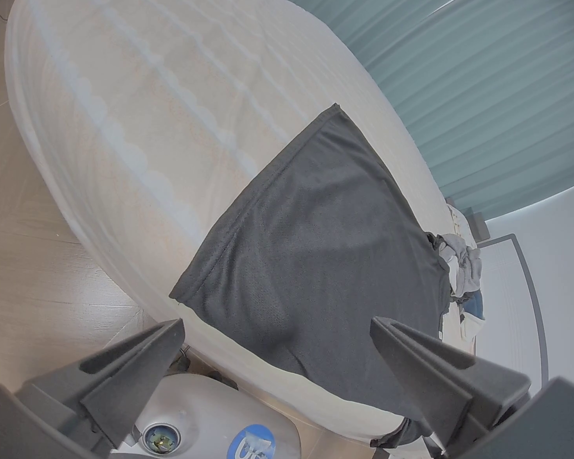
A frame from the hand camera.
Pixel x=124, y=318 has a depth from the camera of 37.7 cm.
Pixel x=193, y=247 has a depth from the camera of 12.8 cm.
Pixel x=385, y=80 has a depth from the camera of 120.9 cm.
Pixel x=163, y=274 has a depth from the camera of 12.2 cm.
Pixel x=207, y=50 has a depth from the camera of 17.8 cm.
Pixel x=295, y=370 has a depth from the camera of 15.1 cm.
